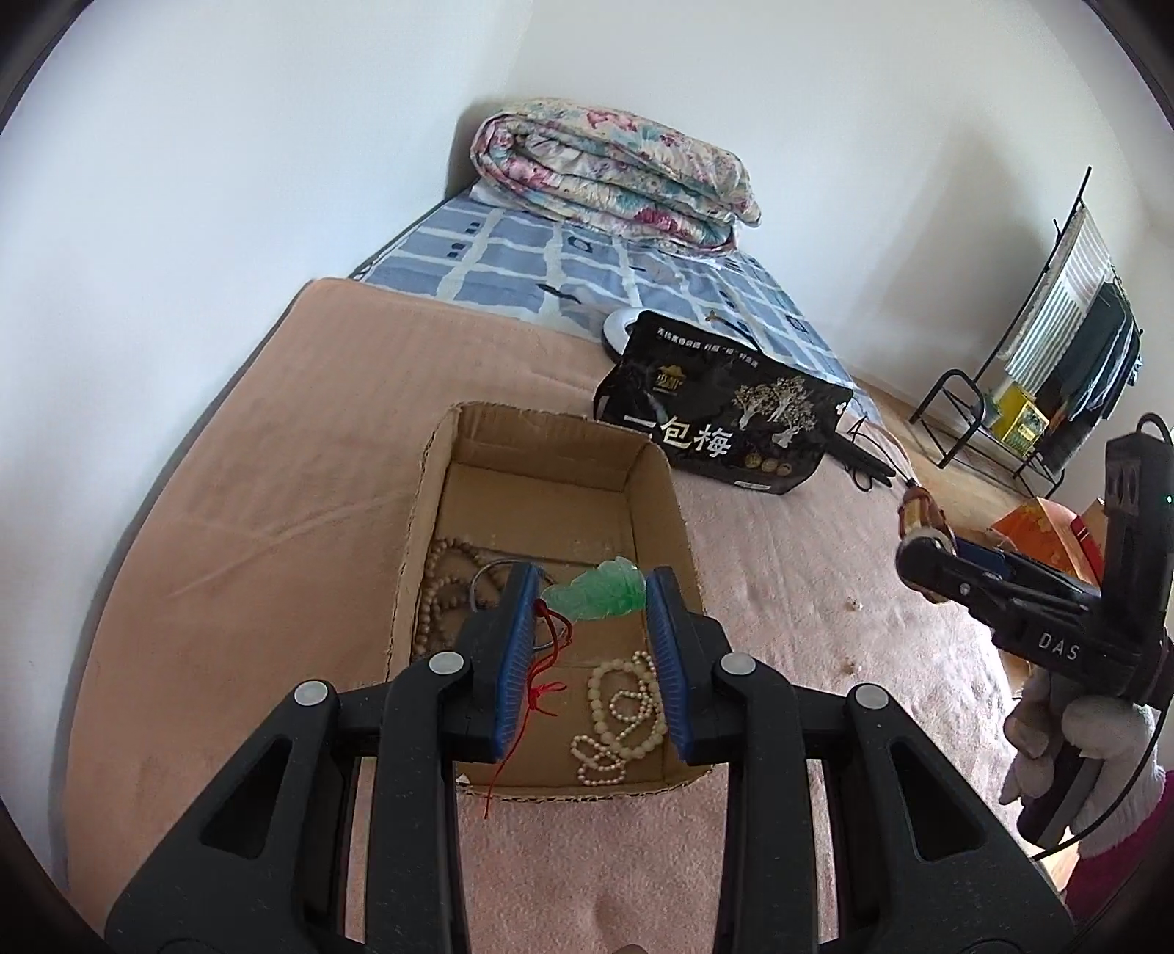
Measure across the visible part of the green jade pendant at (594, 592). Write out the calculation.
Actual span ~ 1.4 cm
Edges: (587, 569), (602, 618)
Span in pixels = sqrt((602 - 587)**2 + (618 - 569)**2) = 51 px
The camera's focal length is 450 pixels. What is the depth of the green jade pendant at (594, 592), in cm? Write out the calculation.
Distance = focal length * actual span / span in pixels = 450 * 1.4 / 51 = 12.4 cm
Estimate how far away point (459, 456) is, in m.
0.354
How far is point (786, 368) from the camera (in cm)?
37.0
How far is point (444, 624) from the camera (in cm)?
25.6
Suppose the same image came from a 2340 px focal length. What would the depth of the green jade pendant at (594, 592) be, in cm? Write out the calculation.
Distance = focal length * actual span / span in pixels = 2340 * 1.4 / 51 = 64.2 cm
